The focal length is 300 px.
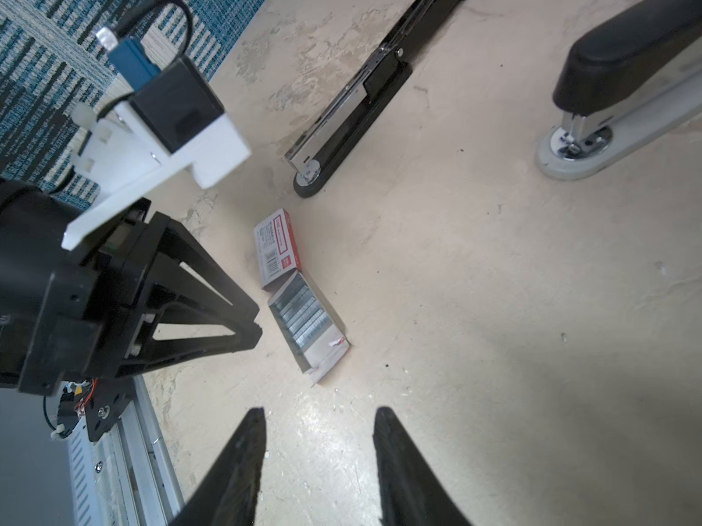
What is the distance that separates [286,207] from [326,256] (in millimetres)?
81

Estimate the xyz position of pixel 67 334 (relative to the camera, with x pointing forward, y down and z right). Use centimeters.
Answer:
(10.8, 2.7, -11.5)

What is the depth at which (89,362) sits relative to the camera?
4.66 inches

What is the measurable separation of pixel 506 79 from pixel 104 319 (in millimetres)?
297

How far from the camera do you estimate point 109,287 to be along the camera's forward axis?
0.121 meters

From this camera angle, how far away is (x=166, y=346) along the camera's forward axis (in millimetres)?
159

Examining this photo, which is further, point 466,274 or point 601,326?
point 466,274

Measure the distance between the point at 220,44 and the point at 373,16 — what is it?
0.390 m

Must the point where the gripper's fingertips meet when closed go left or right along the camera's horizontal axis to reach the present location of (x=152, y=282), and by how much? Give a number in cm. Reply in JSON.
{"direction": "left", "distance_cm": 7.9}

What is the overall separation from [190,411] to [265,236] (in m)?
0.168

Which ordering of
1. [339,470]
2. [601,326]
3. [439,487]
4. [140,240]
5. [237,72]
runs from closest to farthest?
[439,487] → [140,240] → [601,326] → [339,470] → [237,72]

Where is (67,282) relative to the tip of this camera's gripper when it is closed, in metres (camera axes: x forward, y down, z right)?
(0.007, -0.043, -0.096)

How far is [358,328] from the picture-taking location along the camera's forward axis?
0.719 ft

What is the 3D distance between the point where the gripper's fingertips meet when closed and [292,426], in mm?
139

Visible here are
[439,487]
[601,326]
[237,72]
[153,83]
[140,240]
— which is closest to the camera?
[439,487]

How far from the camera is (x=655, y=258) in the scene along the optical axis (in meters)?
0.164

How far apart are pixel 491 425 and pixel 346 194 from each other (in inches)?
7.50

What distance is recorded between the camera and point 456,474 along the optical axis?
6.53 inches

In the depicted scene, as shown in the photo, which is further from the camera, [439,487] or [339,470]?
[339,470]

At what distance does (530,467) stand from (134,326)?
0.658 ft

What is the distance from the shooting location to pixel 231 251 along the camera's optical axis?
12.46 inches

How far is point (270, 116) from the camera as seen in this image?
379 millimetres

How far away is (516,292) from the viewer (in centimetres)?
18.5

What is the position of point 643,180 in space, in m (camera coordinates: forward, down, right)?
(0.178, -0.042, 0.157)

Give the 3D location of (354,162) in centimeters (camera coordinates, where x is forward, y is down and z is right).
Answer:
(28.0, -8.9, 0.2)

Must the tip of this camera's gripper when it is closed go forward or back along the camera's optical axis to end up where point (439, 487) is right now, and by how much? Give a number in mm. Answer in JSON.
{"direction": "back", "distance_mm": 27}

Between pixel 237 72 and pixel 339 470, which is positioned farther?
pixel 237 72
